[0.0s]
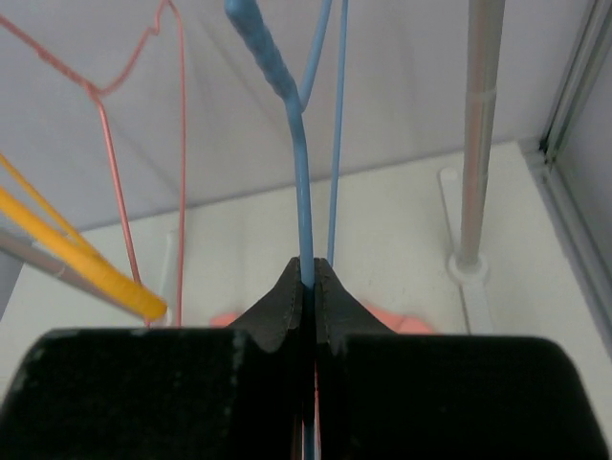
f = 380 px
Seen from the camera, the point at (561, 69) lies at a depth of 55.6 cm.
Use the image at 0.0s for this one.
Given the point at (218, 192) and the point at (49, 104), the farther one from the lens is the point at (218, 192).
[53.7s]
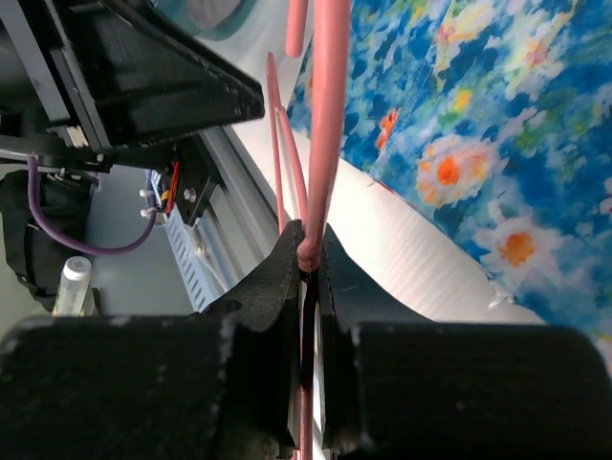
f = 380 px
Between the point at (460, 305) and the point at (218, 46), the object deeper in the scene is the point at (218, 46).
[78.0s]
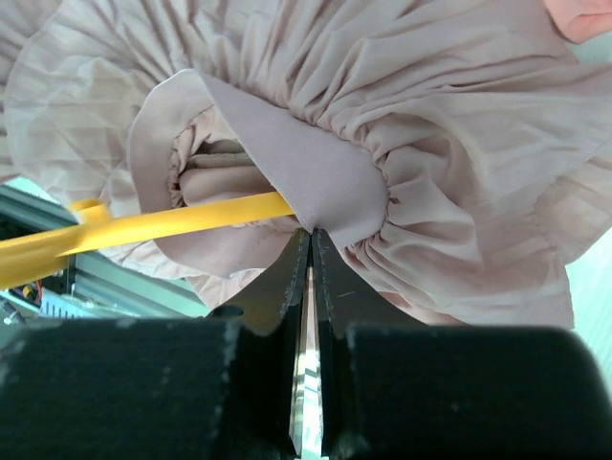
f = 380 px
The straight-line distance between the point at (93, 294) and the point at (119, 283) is 4.5 cm.
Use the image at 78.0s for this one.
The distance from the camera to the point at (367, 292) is 8.6 cm.
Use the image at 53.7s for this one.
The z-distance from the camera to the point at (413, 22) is 20.9 cm.
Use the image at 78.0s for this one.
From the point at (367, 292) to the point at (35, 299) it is 52.5 cm.
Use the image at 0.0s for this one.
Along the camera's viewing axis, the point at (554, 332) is 53.7 cm out.
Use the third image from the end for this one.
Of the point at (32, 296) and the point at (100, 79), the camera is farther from the point at (32, 296).
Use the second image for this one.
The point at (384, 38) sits 22.1 cm from the camera.
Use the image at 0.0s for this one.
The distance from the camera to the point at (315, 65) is 51.8 cm.
